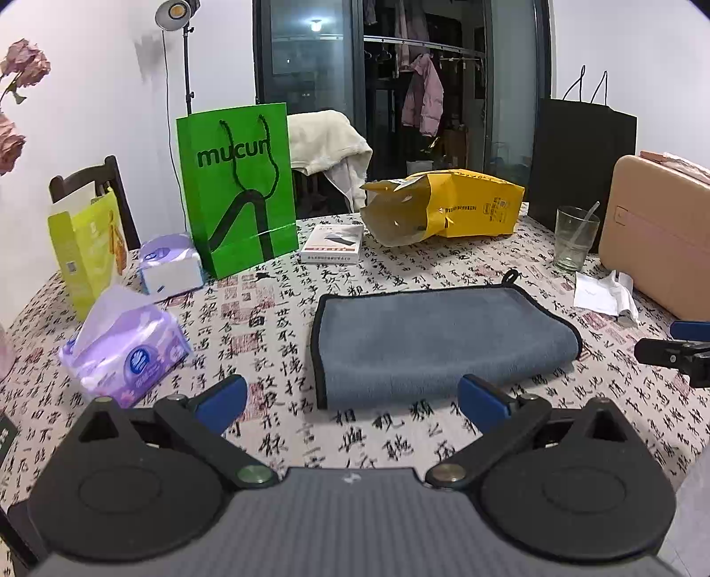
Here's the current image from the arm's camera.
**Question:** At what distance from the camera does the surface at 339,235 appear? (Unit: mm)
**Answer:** 588 millimeters.

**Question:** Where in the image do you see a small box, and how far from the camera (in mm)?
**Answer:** 333,251, 537 millimeters

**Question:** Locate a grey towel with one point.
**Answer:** 439,342

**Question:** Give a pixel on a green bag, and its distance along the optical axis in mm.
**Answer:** 238,187, 472 millimeters

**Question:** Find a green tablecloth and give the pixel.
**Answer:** Not visible.

